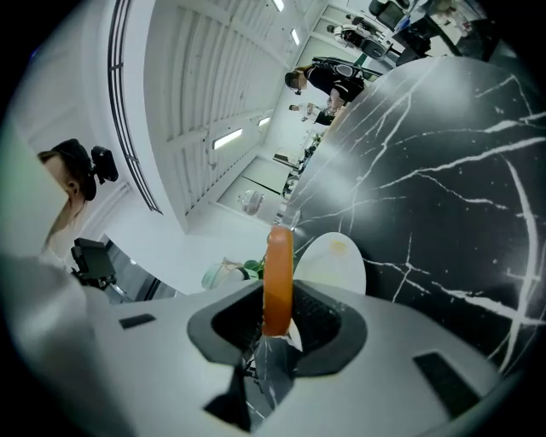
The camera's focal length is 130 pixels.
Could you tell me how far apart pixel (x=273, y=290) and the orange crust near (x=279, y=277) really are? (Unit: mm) about 11 mm
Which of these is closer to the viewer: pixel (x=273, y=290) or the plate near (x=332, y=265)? pixel (x=273, y=290)
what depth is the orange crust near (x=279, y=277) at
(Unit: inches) about 3.7 in
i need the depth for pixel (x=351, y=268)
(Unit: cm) about 11.3 cm
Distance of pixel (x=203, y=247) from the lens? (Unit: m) about 2.690 m
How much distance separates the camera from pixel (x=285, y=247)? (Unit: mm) about 105 mm
